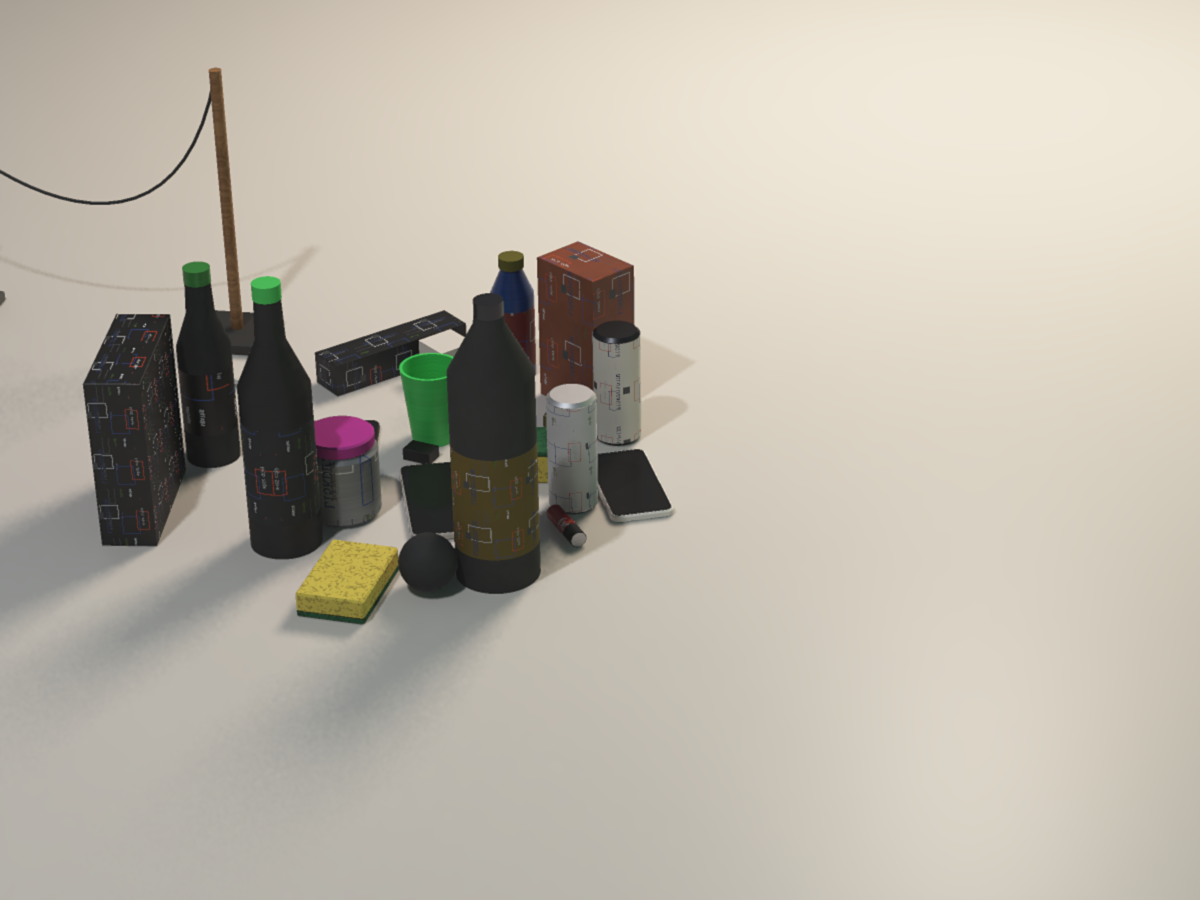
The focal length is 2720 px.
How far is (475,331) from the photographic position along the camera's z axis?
8.737 feet

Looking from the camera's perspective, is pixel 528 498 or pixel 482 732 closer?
pixel 482 732

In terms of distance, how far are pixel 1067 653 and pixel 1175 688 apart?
11.3 centimetres

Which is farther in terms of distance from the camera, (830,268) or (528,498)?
(830,268)

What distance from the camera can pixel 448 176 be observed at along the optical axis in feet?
12.23

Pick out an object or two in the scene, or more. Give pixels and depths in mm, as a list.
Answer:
- bottle (206, 376): 2958 mm
- box (577, 309): 3050 mm

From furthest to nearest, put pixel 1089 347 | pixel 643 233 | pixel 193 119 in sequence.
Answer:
pixel 193 119 > pixel 643 233 > pixel 1089 347

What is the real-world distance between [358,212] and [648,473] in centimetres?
82.8

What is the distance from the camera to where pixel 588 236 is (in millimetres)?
3545

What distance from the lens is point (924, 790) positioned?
2.46 m

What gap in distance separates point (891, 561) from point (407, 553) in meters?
0.50

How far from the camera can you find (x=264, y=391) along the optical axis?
2.75 meters

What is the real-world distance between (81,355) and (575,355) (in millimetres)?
621

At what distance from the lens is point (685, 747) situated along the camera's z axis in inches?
99.52

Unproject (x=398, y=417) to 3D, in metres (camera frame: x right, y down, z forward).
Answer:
(-0.230, -0.037, 3.111)

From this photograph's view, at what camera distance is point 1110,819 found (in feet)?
7.94

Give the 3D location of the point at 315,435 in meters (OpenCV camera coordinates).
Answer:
(-0.300, -0.015, 2.870)

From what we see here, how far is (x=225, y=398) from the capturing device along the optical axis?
9.780ft
